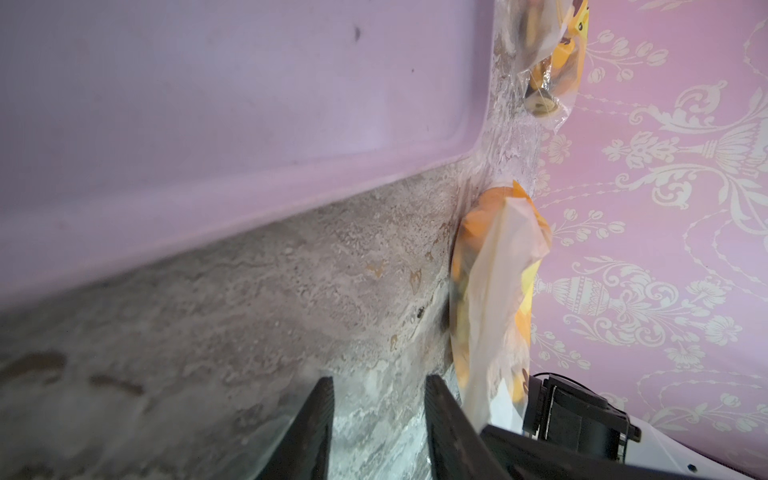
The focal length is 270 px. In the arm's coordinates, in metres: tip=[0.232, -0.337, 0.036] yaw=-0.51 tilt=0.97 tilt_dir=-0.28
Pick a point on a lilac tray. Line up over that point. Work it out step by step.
Lilac tray: at (193, 119)
Where the gripper would land: (333, 360)
Offset right in the picture ~ -0.036 m
Offset up in the picture ~ 0.082 m
Picture right, in the arm's axes = (cos(yaw), sin(yaw)) = (cos(-0.51), sin(-0.51)) = (0.873, -0.488)
Picture up, in the arm's axes = (-sin(yaw), cos(yaw)) = (0.488, 0.873)
Move = offset right * picture right + offset up * picture up = -0.036 * (0.873, -0.488) + 0.082 * (0.488, 0.873) = (0.009, 0.089) m
Goal = tip + move = (0.232, -0.337) + (0.009, 0.089) = (0.241, -0.248) m
Distance to move = sqrt(0.009**2 + 0.089**2) = 0.089 m
Lined up already (within 0.02 m)? 0.089 >= 0.02, so no
